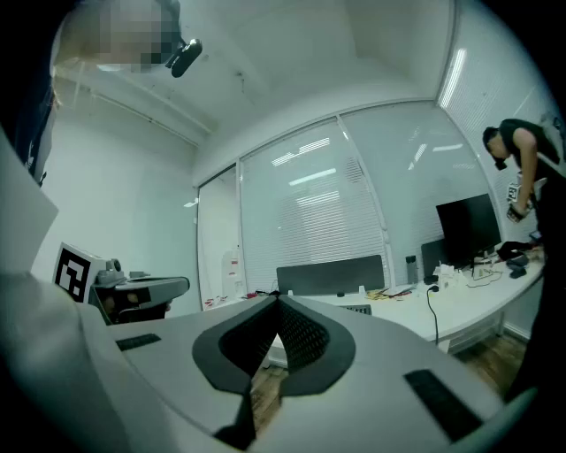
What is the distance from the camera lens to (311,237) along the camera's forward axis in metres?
1.040

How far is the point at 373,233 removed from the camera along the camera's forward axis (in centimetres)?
83.5

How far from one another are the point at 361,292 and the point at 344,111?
1.650 meters

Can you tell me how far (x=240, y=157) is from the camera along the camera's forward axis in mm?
1559

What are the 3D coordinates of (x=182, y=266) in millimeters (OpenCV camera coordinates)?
(-1362, 506, 1586)

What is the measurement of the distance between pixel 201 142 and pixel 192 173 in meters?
0.814

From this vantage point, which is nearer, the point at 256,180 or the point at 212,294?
the point at 256,180

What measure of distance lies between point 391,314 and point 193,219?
2.389 m

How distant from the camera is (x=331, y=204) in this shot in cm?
101.0

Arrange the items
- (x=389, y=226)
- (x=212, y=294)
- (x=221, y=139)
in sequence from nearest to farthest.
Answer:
(x=389, y=226) → (x=212, y=294) → (x=221, y=139)

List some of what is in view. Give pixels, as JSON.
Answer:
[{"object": "keyboard", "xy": [359, 308]}]

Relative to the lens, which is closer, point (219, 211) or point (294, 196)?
point (294, 196)

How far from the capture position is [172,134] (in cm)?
174.9

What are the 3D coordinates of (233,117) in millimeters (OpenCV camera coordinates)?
(-830, -2002, 1888)

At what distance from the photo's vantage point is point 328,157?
108.1cm

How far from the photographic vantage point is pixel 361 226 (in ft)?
2.891

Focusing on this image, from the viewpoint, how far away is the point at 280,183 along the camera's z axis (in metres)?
1.264

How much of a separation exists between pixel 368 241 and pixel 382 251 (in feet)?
0.393
